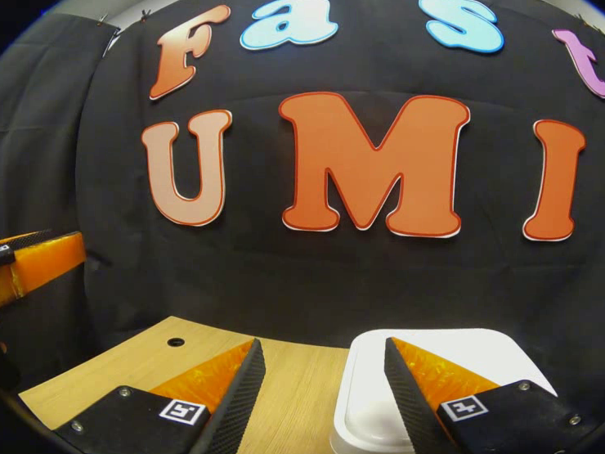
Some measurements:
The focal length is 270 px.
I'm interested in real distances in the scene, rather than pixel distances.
spatial distance the point at (324, 299) to the point at (323, 262): 10 cm
the bench at (293, 420) depth (from camera): 35 cm
